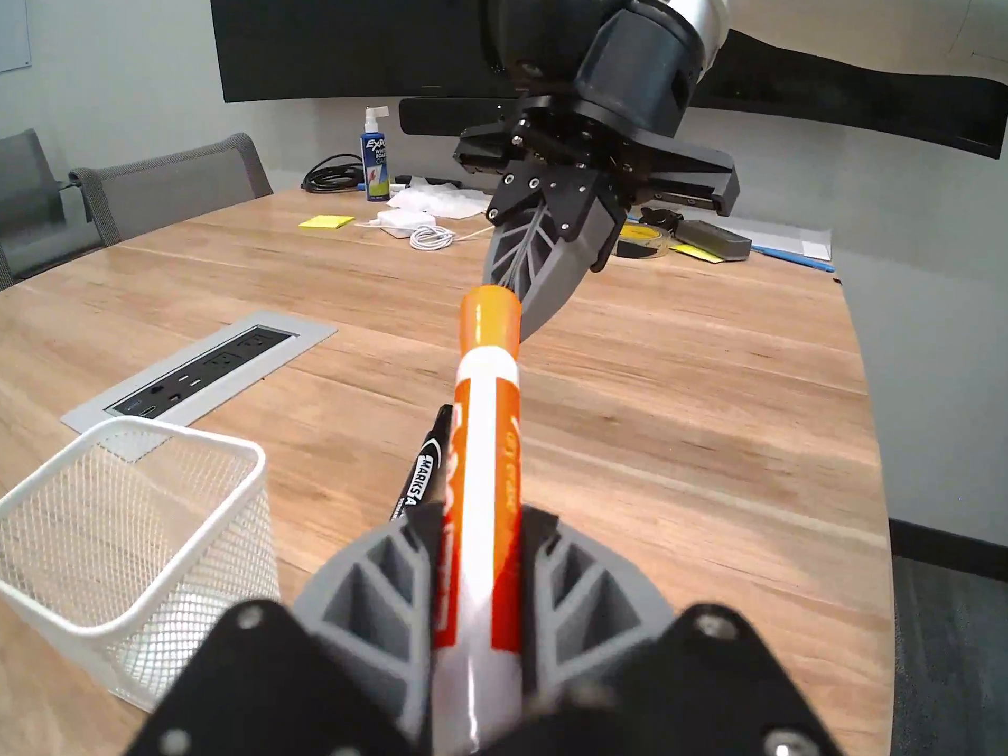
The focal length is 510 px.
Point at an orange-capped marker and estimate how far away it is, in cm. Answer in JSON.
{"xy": [476, 622], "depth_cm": 9.0}
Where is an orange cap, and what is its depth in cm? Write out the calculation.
Position in the image: (490, 309)
Edge pixels: (460, 319), (519, 322)
Size in the image = sqrt((519 - 460)^2 + (322 - 319)^2) = 59 px
Physical size ≈ 1.7 cm
Distance = focal length * physical size / size in the image = 510 * 1.7 / 59 = 14.7 cm
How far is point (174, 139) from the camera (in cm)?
154.9
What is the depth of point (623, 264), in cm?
73.5
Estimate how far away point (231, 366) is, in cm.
47.9
